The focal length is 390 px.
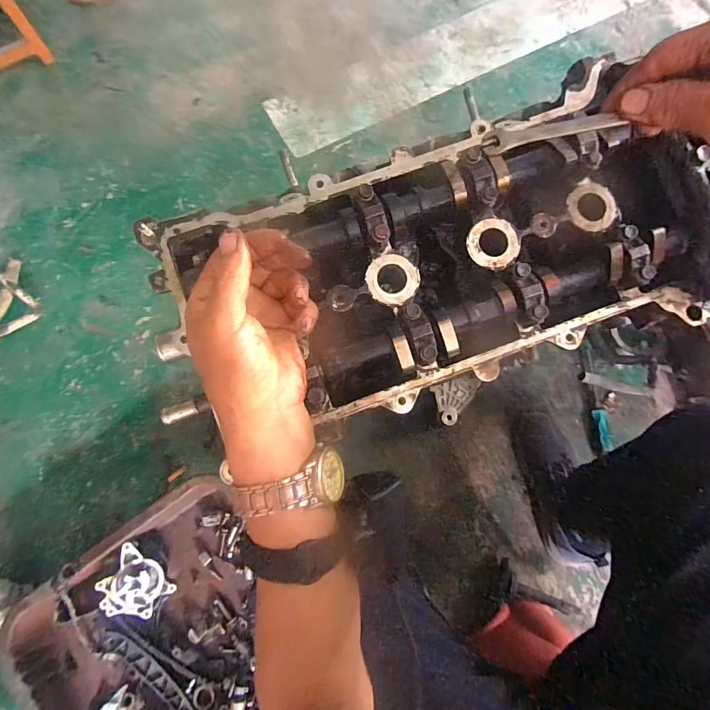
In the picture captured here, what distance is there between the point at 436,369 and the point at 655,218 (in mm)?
206

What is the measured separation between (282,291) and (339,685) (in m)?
0.267

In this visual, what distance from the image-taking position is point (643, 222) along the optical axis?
0.311 metres

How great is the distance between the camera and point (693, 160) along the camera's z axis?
11.89 inches

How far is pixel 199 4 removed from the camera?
1.158m

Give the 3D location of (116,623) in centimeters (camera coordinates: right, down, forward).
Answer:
(-39.7, 44.5, 65.0)

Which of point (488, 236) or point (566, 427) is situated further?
point (566, 427)

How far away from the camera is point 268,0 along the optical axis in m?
1.213

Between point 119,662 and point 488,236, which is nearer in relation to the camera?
point 488,236

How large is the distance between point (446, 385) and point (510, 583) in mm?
366

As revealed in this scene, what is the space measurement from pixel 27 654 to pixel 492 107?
1537 millimetres

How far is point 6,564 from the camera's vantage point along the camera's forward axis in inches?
27.99

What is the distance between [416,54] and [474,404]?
1.044 metres

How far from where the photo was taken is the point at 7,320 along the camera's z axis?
0.787 meters

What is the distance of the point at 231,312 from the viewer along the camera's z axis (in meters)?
0.214

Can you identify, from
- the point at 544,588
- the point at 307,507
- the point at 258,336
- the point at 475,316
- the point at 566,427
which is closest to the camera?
the point at 258,336

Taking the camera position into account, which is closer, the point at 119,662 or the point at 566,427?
the point at 119,662

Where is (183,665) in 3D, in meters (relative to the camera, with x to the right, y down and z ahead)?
(-0.286, 0.513, 0.654)

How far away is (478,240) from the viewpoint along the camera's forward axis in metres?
0.319

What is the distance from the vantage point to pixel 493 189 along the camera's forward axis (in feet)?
0.997

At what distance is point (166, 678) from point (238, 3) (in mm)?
1731

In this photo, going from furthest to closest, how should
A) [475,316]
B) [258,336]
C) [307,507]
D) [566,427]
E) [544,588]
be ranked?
[566,427], [544,588], [475,316], [307,507], [258,336]

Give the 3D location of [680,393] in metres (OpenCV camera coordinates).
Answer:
(0.648, 0.075, 0.813)
